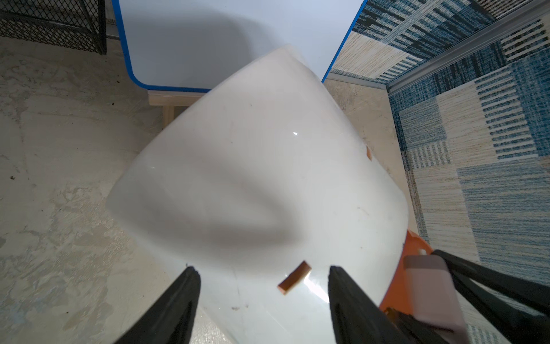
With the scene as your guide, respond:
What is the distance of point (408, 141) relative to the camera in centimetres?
65.6

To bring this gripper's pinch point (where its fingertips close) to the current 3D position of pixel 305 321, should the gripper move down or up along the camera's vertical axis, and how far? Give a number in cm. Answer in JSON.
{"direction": "down", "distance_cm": 3.6}

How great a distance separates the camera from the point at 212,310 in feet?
0.40

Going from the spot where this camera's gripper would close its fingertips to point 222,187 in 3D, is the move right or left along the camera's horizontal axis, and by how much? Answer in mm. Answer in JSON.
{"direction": "left", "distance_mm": 24}

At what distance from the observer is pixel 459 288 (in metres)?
0.15

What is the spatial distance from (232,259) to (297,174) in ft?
0.19

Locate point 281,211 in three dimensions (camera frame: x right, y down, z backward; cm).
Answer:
(0.7, 2.3, -10.8)

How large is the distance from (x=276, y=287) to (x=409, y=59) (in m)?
0.70

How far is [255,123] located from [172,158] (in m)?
0.05

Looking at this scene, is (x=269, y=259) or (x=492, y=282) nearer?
(x=269, y=259)

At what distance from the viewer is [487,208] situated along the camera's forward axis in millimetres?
500

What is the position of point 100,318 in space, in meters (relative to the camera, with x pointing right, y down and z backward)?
(-0.212, 0.180, -0.243)

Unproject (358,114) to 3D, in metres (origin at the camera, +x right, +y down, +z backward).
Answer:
(0.262, -0.146, -0.557)

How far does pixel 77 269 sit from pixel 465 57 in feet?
3.02

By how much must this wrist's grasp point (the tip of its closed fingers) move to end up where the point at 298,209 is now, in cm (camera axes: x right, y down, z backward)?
(1.7, -2.8, -1.5)

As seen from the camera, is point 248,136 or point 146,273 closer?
point 248,136

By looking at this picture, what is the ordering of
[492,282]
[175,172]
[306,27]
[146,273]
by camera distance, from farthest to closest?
[146,273] → [306,27] → [492,282] → [175,172]

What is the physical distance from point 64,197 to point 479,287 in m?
0.44

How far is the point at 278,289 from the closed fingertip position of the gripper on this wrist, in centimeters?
2.3

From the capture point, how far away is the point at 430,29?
45.1cm

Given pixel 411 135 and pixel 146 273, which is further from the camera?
pixel 411 135

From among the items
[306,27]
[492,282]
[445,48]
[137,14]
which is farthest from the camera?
[445,48]

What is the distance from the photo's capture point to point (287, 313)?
4.50 inches

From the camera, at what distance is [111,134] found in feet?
0.93

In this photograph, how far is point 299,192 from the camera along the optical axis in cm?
11.1

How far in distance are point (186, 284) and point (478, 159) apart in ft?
2.42

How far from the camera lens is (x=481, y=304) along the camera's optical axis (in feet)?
0.46
